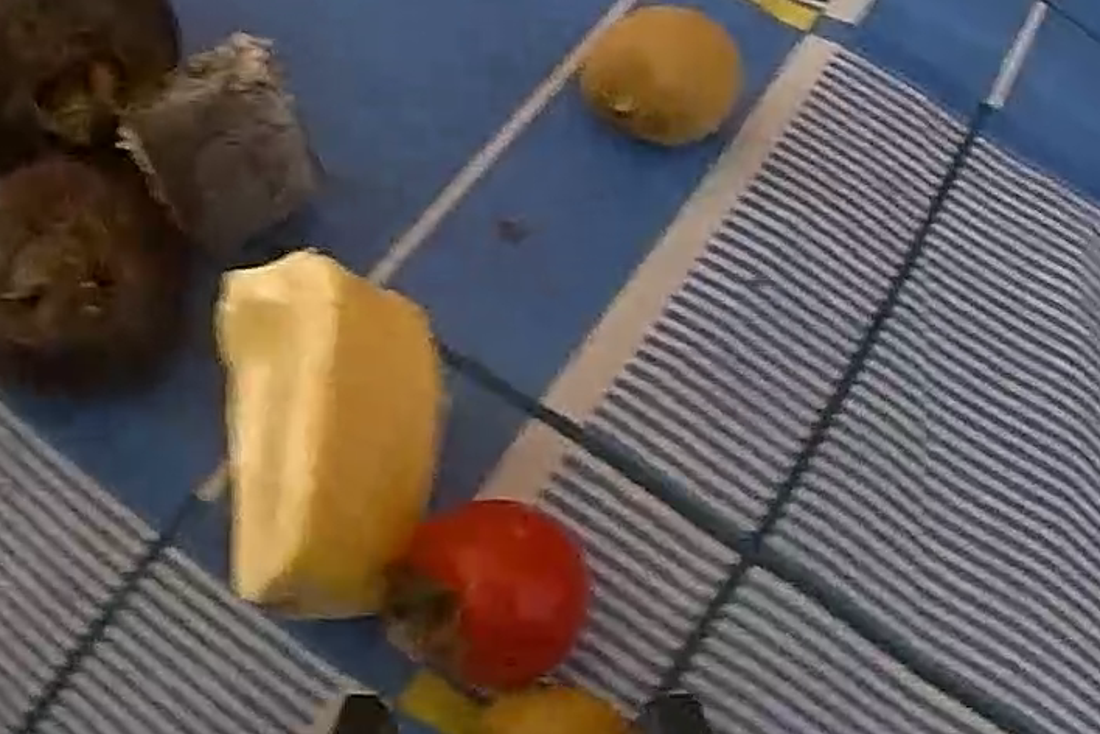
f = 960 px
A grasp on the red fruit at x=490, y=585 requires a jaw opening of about 2.5 cm.
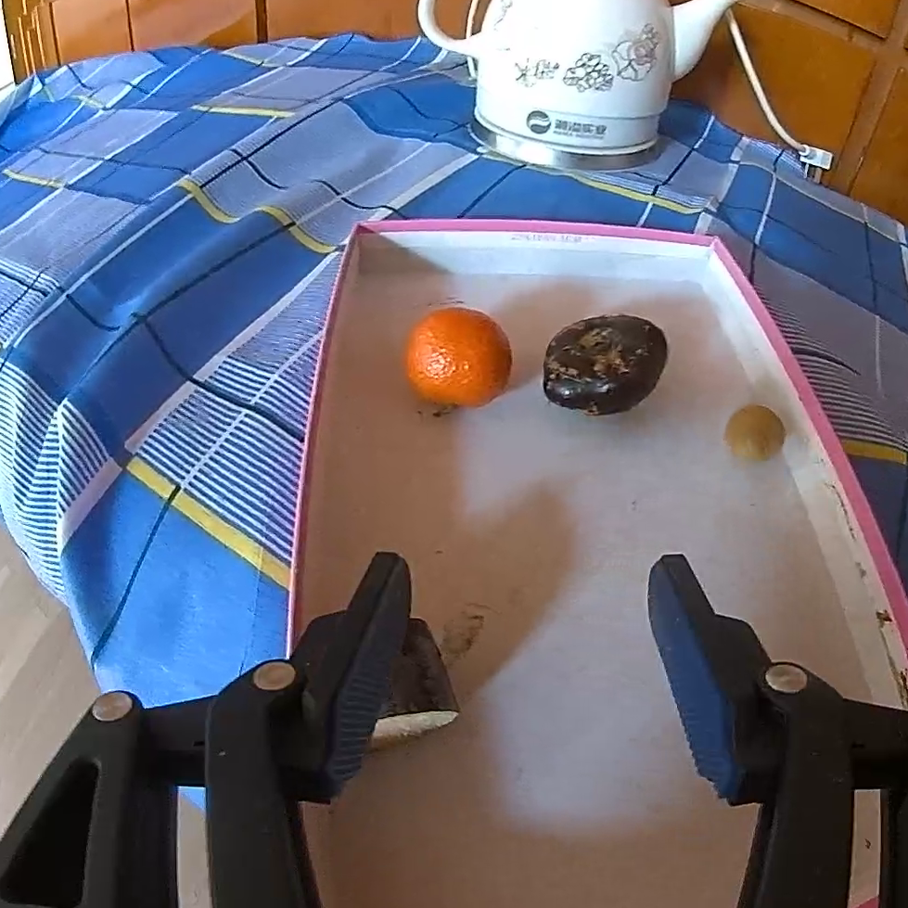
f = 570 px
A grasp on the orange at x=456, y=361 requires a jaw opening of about 3.8 cm.
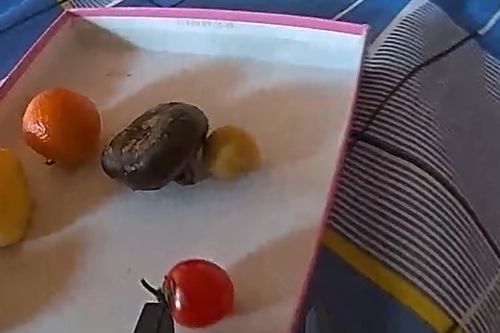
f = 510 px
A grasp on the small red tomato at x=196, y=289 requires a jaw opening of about 2.5 cm.
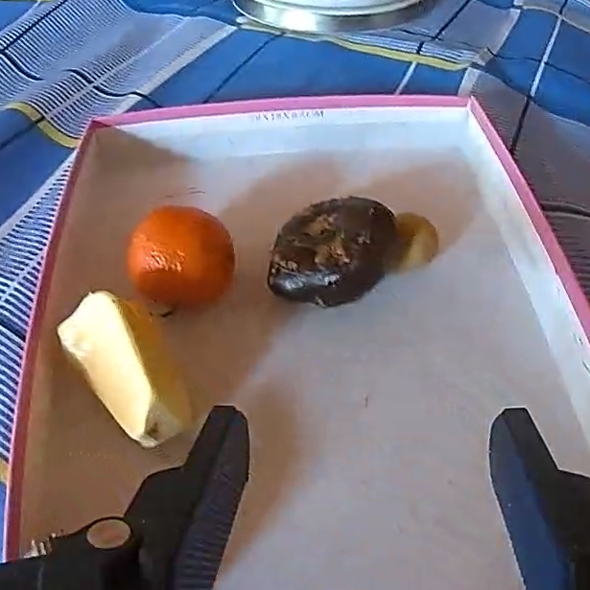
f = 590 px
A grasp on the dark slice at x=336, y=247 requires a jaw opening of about 4.4 cm.
